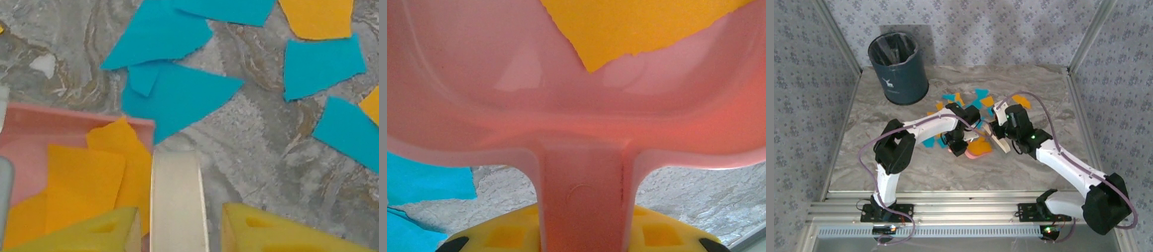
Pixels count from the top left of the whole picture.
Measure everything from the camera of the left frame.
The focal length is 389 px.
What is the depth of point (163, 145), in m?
0.27
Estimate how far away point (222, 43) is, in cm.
30.5
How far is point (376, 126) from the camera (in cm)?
27.2
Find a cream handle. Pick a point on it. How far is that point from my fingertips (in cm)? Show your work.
Where the fingertips would meet: pixel (180, 223), depth ≈ 9.3 cm
Cream handle: pixel (177, 201), depth ≈ 9.2 cm
Ahead = object depth - fingertip depth = 9.2 - 9.3 = -0.1 cm
Right of the fingertips ≈ -0.1 cm
Down from the fingertips ≈ -0.6 cm
Distance = sqrt(ahead^2 + right^2 + down^2) = sqrt((-0.1)^2 + (-0.1)^2 + (-0.6)^2) = 0.6 cm
